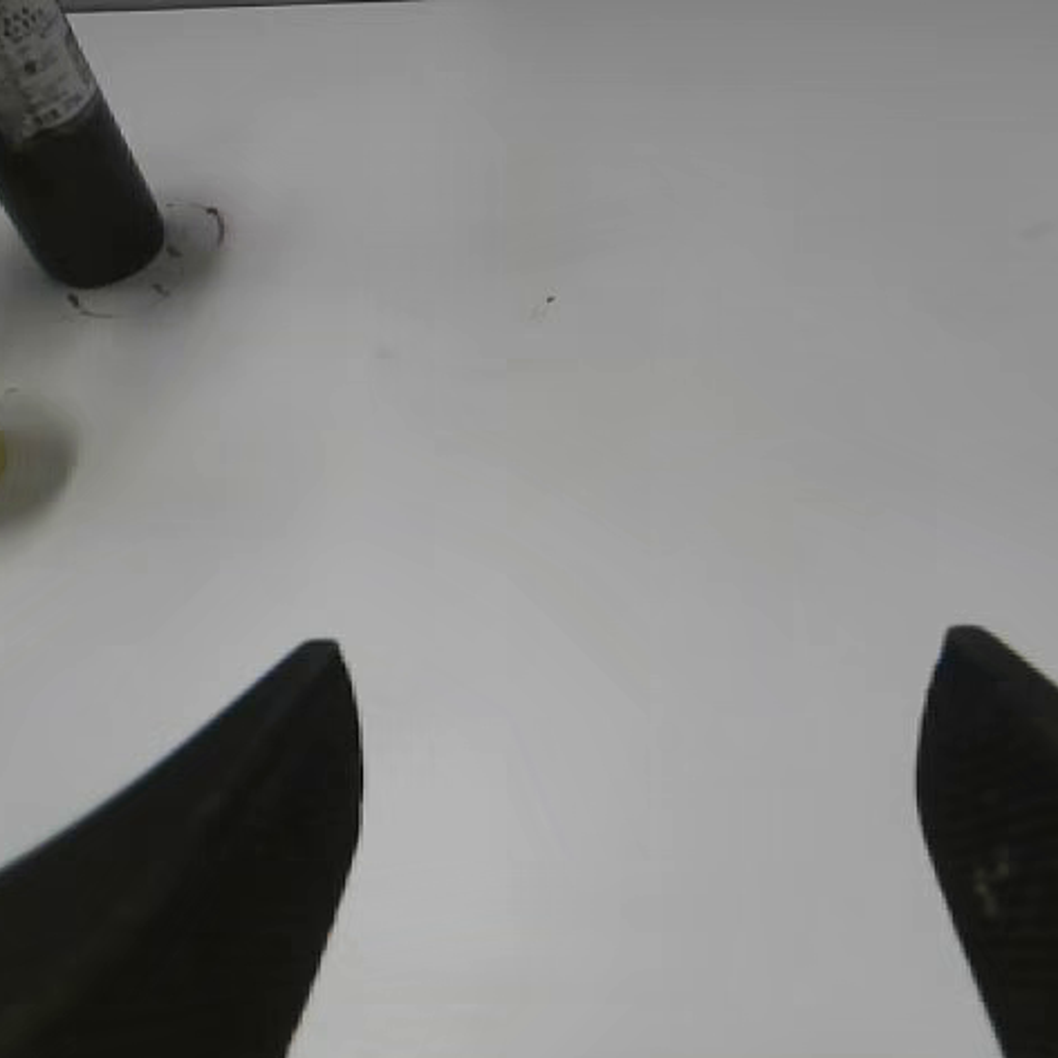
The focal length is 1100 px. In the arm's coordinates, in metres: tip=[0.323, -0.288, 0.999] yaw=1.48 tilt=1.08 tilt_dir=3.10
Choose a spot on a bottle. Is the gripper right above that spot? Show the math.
Bottle: at (57, 158)
Going straight down, the gripper lands: below the picture
Offset right in the picture ≈ -0.229 m
Offset up in the picture ≈ 0.312 m
Picture right, in the arm's axes = (cos(yaw), sin(yaw)) = (cos(1.48), sin(1.48)) = (0.091, 0.996)
Picture up, in the arm's axes = (-sin(yaw), cos(yaw)) = (-0.996, 0.091)
Move = offset right * picture right + offset up * picture up = -0.229 * (0.091, 0.996) + 0.312 * (-0.996, 0.091) = (-0.332, -0.200) m
New position = tip + move = (0.323, -0.288) + (-0.332, -0.200) = (-0.009, -0.488) m
Length of the move = sqrt((-0.332)^2 + (-0.200)^2) = 0.388 m
Lined up (within 0.02 m)? 0.388 >= 0.02, so no
